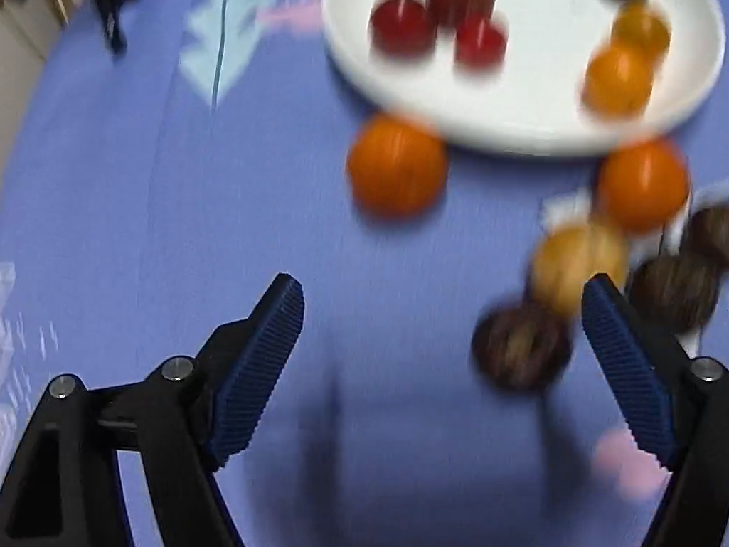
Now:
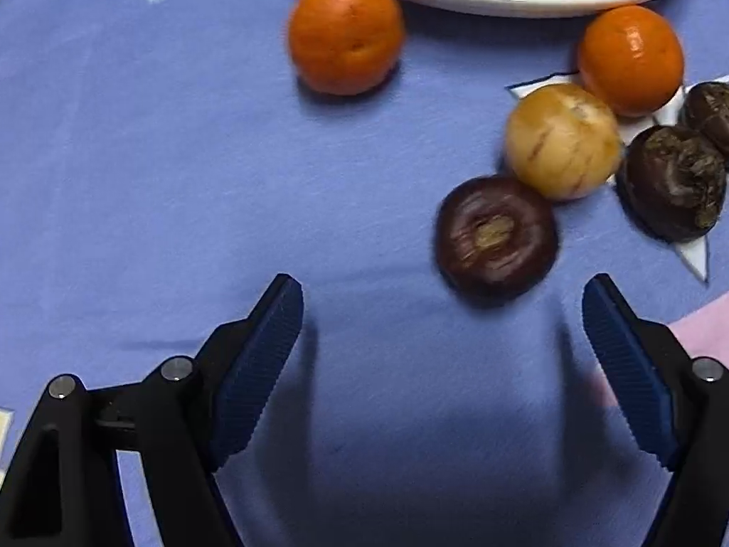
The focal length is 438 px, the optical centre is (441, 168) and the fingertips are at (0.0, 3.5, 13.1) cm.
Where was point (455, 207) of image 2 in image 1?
[489, 329]
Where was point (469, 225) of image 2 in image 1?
[501, 337]
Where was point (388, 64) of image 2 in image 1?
[433, 192]
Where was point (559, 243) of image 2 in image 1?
[573, 347]
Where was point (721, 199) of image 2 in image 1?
[712, 309]
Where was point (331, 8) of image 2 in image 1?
[385, 155]
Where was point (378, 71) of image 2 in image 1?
[424, 201]
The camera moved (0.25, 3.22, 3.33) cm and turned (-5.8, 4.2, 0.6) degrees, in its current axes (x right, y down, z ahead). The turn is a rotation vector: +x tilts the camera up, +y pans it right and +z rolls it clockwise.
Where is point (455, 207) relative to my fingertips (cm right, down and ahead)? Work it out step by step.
Same point in image 1: (489, 329)
Lens distortion: too large to triangulate
Depth ≈ 13.7 cm
Right of the camera = (x - centre x) × depth / focal length = (455 - 441) × 13.7 / 438 = 0.4 cm
Down from the camera = (y - centre y) × depth / focal length = (207 - 168) × 13.7 / 438 = 1.2 cm
From the fingertips = (right, down, depth) - fingertips = (0.4, 1.2, 13.7) - (0.0, 3.5, 13.1) = (0.4, -2.3, 0.6) cm
Would closing now pinch that exact spot? no
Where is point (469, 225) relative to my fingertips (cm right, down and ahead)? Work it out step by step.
Same point in image 1: (501, 337)
Lens distortion: too large to triangulate
Depth ≈ 13.4 cm
Right of the camera = (x - centre x) × depth / focal length = (469 - 441) × 13.4 / 438 = 0.9 cm
Down from the camera = (y - centre y) × depth / focal length = (225 - 168) × 13.4 / 438 = 1.7 cm
From the fingertips = (right, down, depth) - fingertips = (0.9, 1.7, 13.4) - (0.0, 3.5, 13.1) = (0.9, -1.8, 0.3) cm
Would closing now pinch that exact spot? maybe
